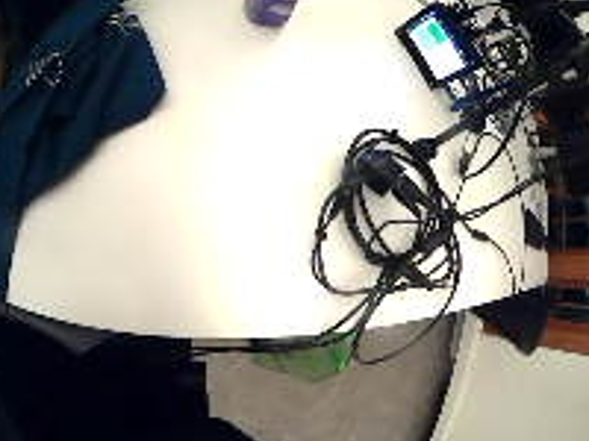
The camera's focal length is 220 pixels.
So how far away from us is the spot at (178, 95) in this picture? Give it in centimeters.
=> 17.6
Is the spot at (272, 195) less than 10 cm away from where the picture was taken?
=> no
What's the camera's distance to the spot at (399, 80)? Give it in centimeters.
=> 28.7
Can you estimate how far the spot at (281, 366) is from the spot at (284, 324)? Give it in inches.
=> 34.8
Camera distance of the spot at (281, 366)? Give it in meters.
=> 0.876
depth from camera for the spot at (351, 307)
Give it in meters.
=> 0.221
